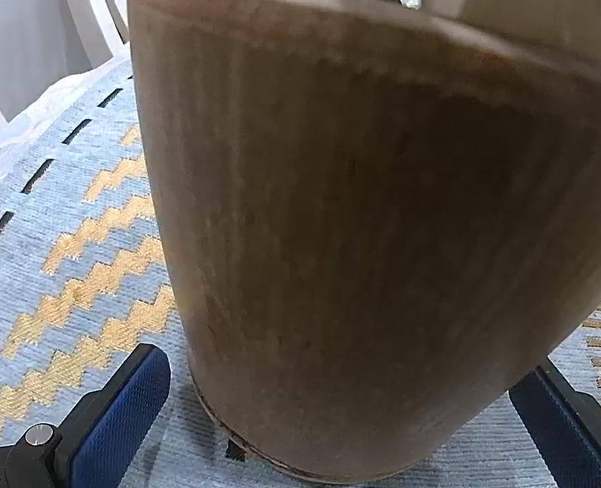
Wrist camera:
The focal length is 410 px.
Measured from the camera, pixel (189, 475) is 11 cm away.
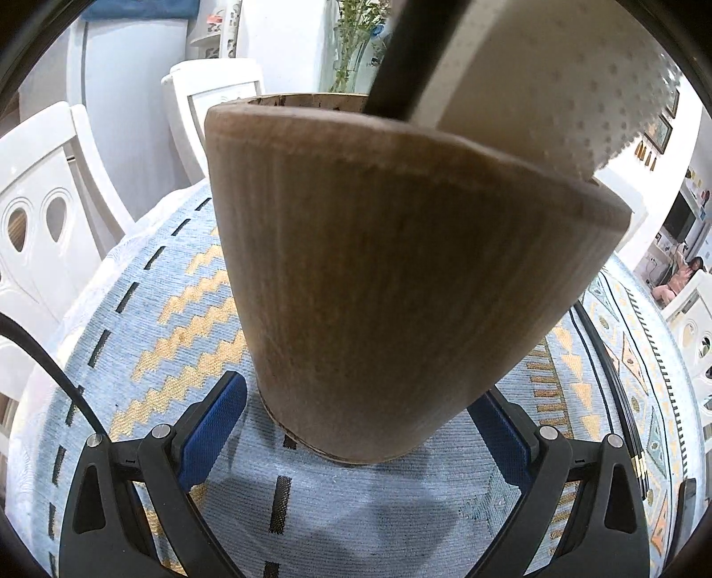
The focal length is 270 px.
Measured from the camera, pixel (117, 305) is 14 cm away.
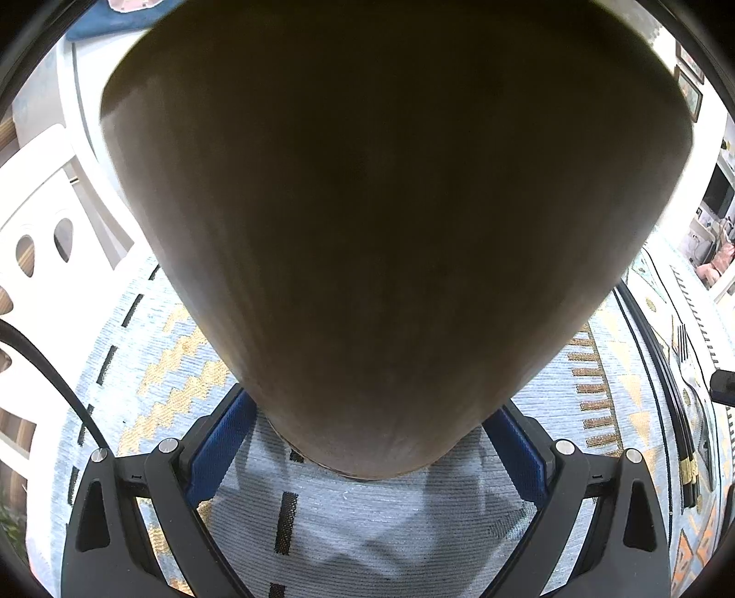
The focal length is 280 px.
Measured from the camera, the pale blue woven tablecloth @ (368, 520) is 9 cm away.
